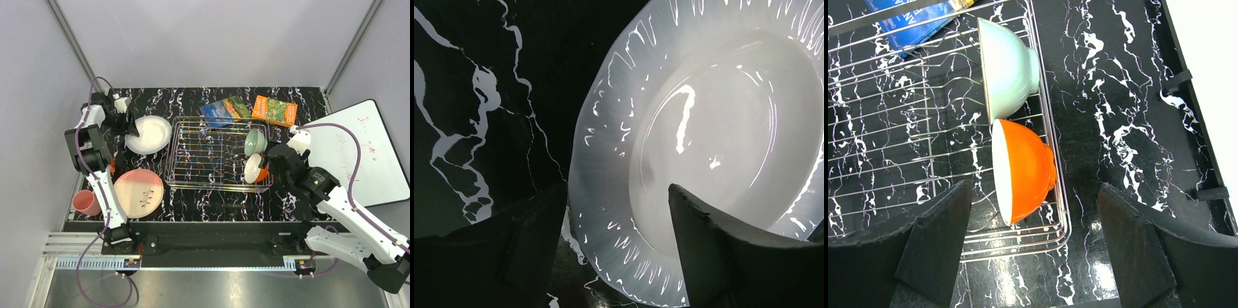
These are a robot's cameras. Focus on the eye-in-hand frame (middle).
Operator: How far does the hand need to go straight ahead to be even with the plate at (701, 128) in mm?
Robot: roughly 33 millimetres
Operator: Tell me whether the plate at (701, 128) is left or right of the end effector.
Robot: right
